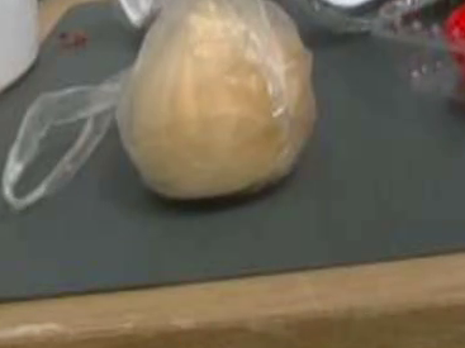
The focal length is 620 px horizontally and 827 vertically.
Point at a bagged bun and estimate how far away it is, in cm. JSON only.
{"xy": [214, 115], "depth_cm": 23.5}
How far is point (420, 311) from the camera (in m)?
0.19
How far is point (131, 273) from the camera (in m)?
0.23
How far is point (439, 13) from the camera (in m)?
0.33
